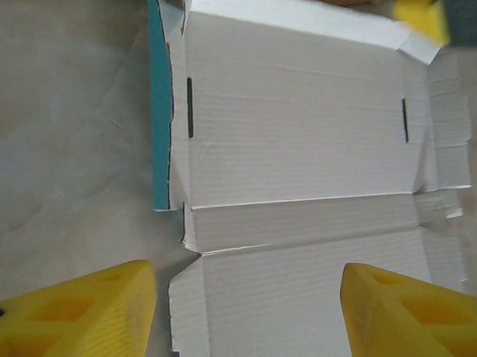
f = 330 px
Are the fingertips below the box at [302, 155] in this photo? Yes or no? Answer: Yes.
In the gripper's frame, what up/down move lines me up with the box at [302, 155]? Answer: Move 3.6 cm down.
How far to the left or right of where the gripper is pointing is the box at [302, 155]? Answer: About 4.0 cm right.
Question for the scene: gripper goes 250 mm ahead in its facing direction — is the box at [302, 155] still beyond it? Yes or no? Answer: No
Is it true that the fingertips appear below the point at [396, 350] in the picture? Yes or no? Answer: No.
